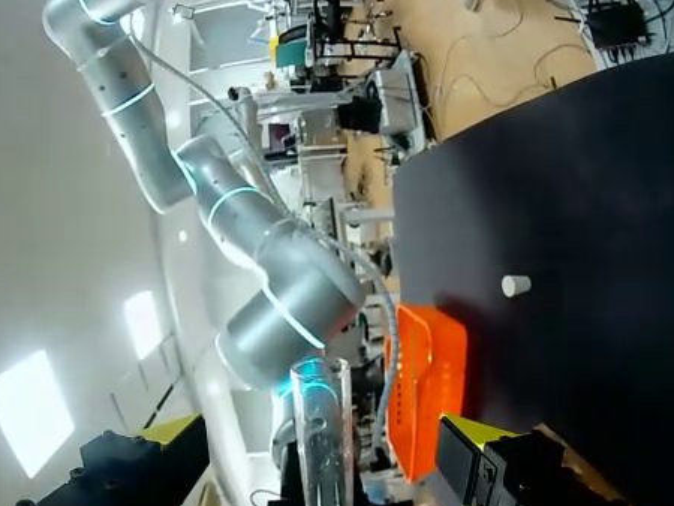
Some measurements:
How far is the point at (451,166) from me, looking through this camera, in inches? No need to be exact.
It's about 17 inches away.
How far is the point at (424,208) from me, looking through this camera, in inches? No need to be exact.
It's about 21 inches away.
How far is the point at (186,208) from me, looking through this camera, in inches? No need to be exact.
It's about 174 inches away.
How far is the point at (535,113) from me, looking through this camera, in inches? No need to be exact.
It's about 9 inches away.
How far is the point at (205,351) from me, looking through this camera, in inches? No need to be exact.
It's about 170 inches away.
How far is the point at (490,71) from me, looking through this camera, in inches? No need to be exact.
It's about 48 inches away.
